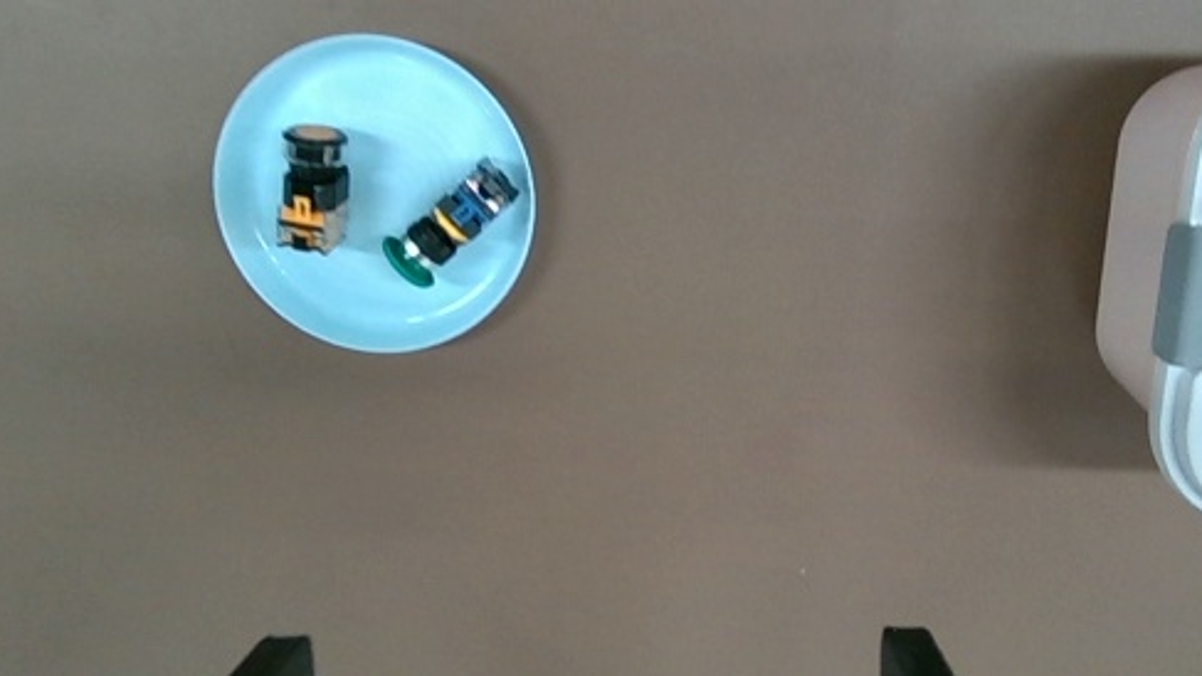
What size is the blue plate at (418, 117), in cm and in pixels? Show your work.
True size ≈ 18.6 cm
Edges: (215, 193), (534, 193)
Apparent size = 534 - 215 = 319 px
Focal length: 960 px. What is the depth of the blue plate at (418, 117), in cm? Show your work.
Depth = focal length × true size / apparent size = 960 × 18.6 / 319 = 56.0 cm
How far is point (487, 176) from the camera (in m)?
0.54
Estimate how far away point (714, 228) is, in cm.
57.5
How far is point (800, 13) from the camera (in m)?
0.54
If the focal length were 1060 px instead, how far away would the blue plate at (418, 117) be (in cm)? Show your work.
Depth = focal length × true size / apparent size = 1060 × 18.6 / 319 = 61.8 cm
